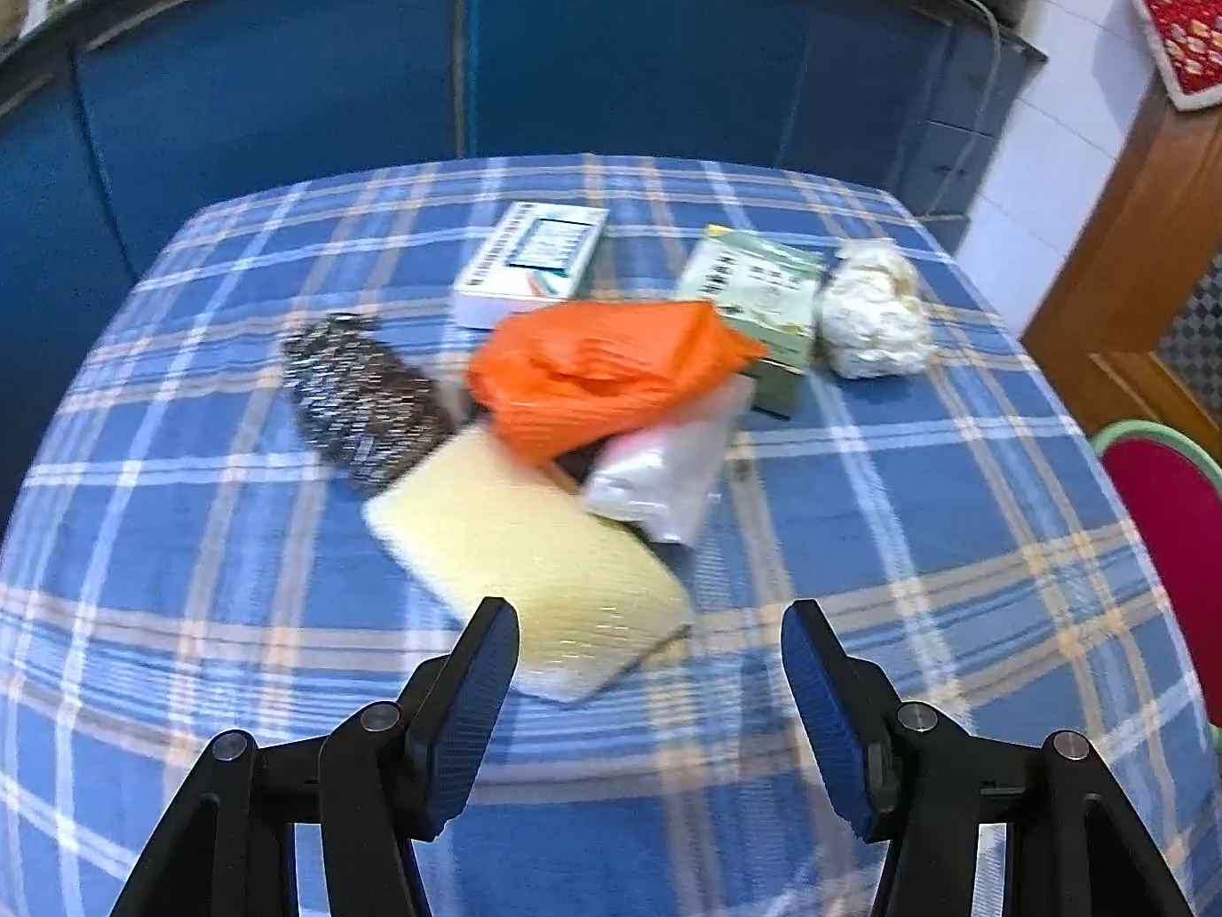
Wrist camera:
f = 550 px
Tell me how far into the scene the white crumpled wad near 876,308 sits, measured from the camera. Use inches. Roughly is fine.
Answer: Around 8 inches.
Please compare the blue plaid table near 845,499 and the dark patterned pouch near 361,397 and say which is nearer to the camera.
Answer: The dark patterned pouch.
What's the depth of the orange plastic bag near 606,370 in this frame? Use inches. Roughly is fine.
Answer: Around 6 inches.
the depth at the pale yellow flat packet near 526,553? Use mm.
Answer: Around 138 millimeters.
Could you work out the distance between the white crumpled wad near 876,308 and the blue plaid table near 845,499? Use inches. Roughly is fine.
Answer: Around 3 inches.
